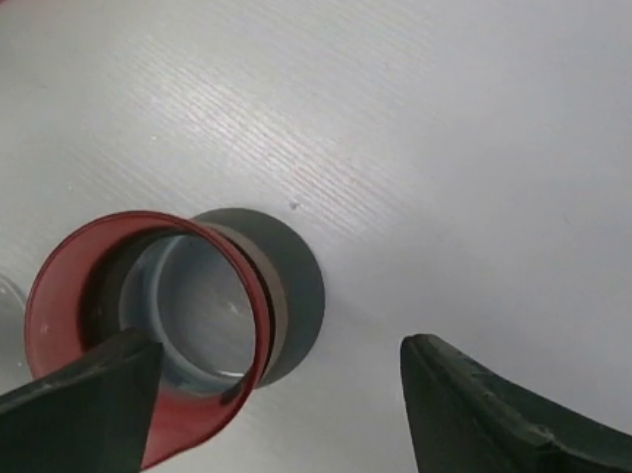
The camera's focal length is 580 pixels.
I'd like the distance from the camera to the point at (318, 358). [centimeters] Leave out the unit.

28.7

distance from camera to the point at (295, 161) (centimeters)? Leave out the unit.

29.0

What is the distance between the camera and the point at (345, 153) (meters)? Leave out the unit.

0.288

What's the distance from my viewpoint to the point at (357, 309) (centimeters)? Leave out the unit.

28.6

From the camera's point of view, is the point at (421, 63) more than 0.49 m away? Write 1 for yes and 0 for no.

0

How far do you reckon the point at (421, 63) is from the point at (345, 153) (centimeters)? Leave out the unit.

5.6

